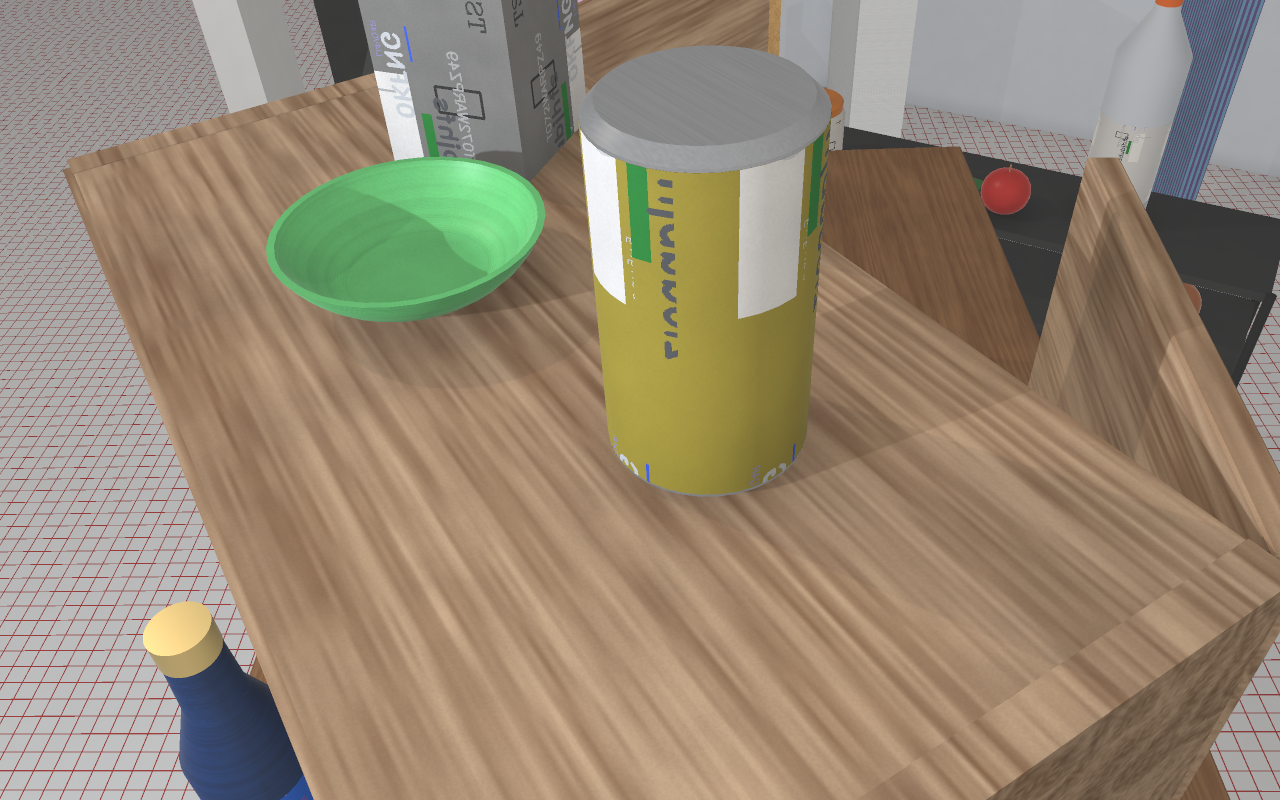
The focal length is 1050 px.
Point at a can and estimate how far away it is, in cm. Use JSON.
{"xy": [706, 260], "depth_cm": 26.6}
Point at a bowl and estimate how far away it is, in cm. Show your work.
Location: (407, 238)
Edges: (267, 255), (542, 225)
Size in pixels = √((542 − 267)² + (255 − 225)²) = 277 px
True size ≈ 10.6 cm
Depth = focal length × true size / size in pixels = 1050 × 10.6 / 277 = 40.2 cm
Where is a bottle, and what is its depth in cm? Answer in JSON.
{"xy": [222, 713], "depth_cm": 49.6}
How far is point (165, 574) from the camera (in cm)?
193.4
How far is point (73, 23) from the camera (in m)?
4.02
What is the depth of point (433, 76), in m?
0.46
